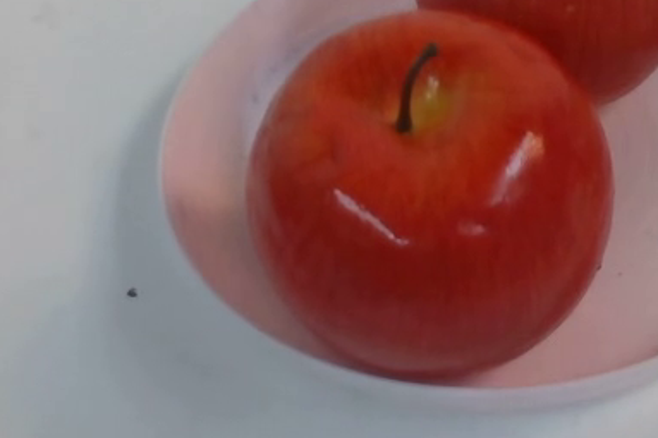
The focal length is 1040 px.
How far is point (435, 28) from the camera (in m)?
0.23
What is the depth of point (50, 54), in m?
0.36
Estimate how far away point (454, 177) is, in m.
0.21
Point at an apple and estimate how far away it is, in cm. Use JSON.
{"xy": [432, 170], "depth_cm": 20.9}
